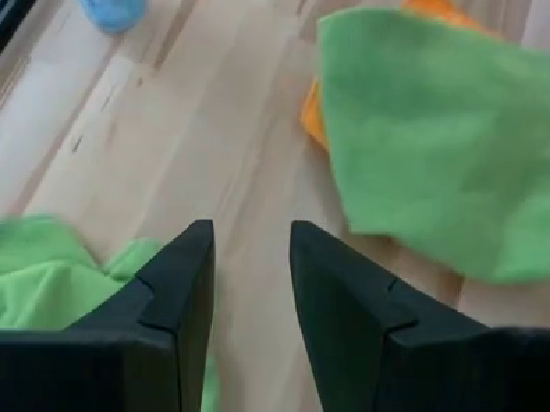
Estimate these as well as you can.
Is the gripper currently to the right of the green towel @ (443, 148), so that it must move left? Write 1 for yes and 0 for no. 0
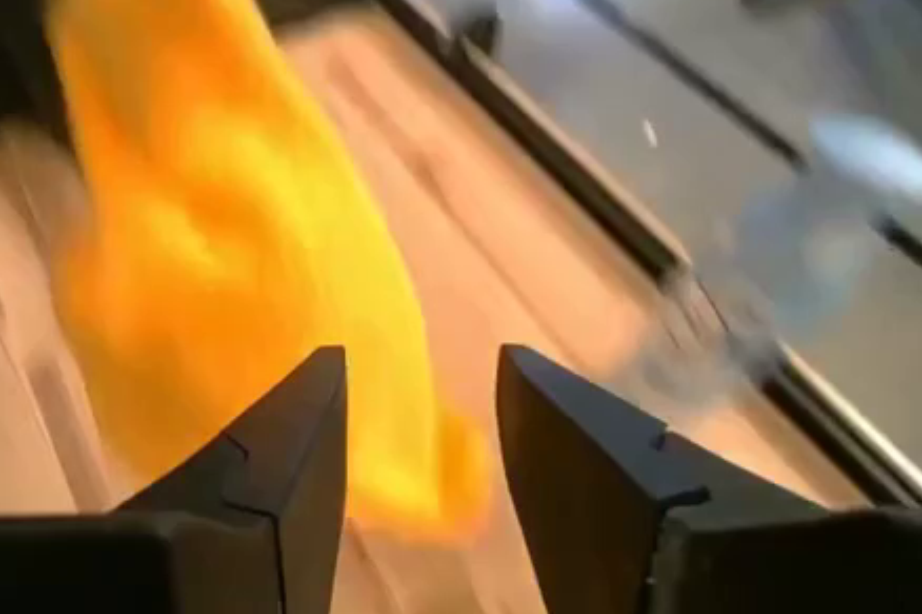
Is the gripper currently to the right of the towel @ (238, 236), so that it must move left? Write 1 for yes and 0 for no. 1
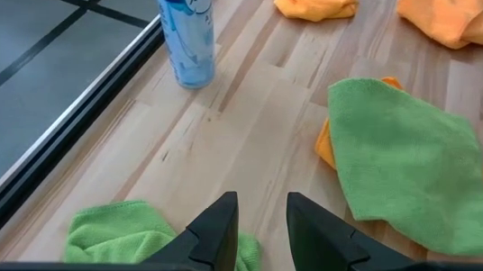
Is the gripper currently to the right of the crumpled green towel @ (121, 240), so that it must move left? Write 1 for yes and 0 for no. 1
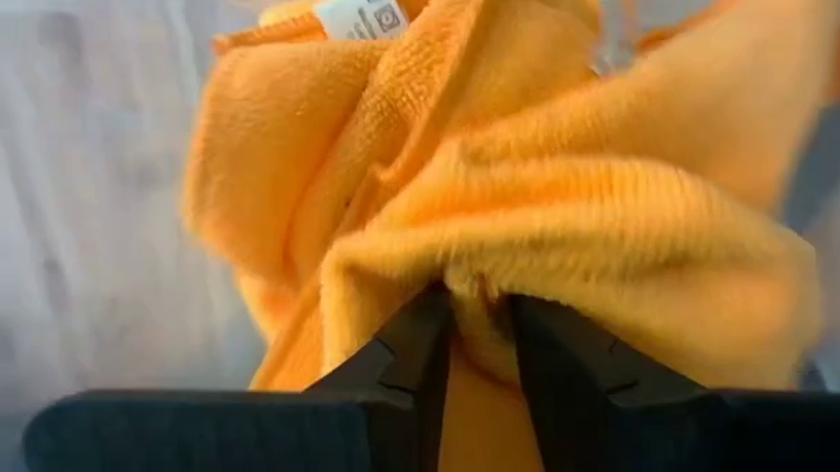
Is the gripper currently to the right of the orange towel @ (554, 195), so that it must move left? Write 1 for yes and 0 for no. 0
